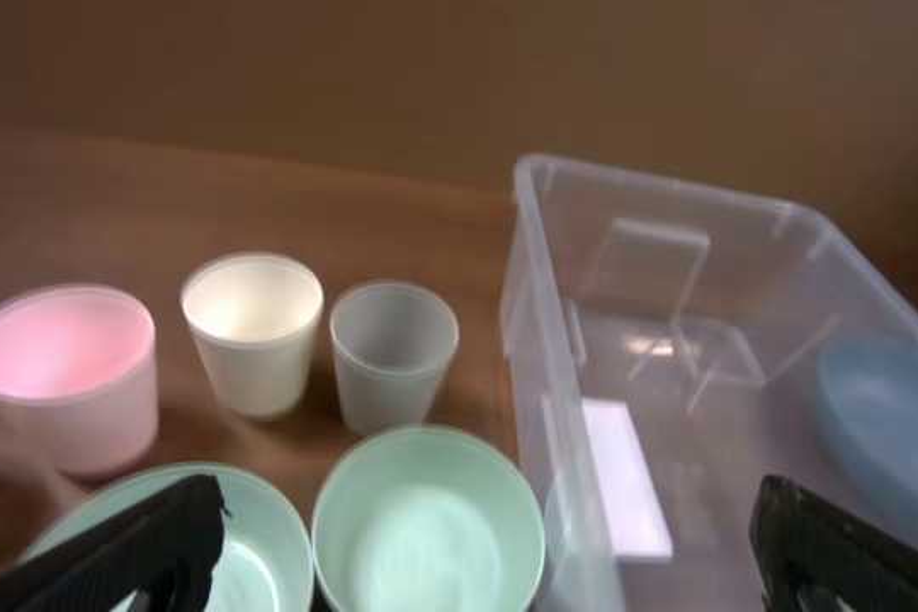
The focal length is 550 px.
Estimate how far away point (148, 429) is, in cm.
31.3
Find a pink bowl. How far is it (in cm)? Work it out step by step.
Position in the image: (56, 351)
Opposite edges: (19, 298), (149, 447)
Size in pixels = √((149 − 19)² + (447 − 298)²) = 198 px
Actual size ≈ 10.2 cm
Depth = focal length × actual size ÷ size in pixels = 550 × 10.2 ÷ 198 = 28.3 cm
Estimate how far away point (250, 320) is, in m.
0.366
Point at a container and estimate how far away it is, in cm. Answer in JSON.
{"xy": [687, 288], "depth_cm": 50.1}
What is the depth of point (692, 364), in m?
0.489
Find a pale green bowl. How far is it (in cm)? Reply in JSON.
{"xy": [427, 519], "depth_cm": 33.0}
